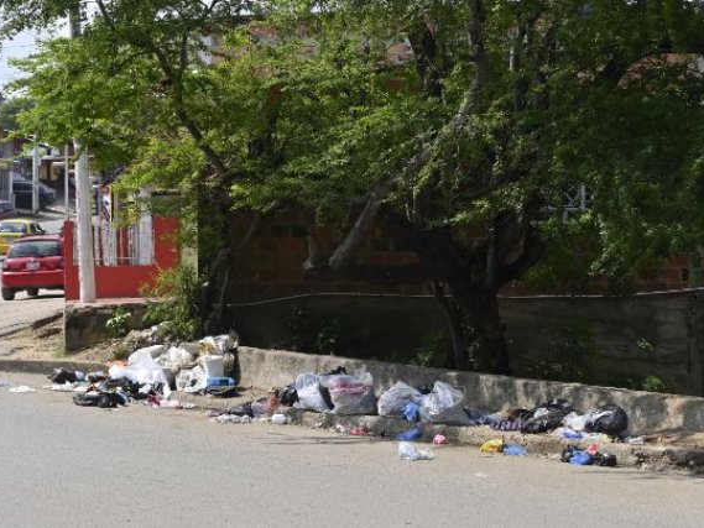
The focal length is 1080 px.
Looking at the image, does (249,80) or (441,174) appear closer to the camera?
(441,174)

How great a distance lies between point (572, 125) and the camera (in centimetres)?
996

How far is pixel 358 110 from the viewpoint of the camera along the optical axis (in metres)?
11.9

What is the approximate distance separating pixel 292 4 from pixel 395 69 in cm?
153

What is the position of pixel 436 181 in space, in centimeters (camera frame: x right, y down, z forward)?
(88, -87, 1133)

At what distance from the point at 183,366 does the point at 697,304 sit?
6769 mm

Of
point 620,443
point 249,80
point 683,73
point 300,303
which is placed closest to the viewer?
point 620,443

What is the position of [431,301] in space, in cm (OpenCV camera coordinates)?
(113, 53, 1546)

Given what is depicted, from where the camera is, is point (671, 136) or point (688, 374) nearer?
point (671, 136)

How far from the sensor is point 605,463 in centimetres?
888

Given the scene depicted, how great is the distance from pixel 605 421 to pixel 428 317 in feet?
20.1

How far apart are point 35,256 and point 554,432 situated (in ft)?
61.1

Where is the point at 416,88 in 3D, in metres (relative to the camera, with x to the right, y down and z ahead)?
(0.76, -2.08, 12.81)

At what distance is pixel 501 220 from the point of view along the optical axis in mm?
11794

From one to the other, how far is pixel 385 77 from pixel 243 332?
473cm

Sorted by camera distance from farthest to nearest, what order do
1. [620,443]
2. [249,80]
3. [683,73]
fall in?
[249,80], [683,73], [620,443]

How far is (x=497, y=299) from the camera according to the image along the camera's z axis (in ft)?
48.6

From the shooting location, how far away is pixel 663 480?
8.31m

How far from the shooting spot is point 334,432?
35.6ft

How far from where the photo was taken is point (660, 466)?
868 centimetres

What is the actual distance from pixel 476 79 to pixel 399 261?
194 inches

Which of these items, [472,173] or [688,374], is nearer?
[472,173]

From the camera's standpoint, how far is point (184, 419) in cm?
1157
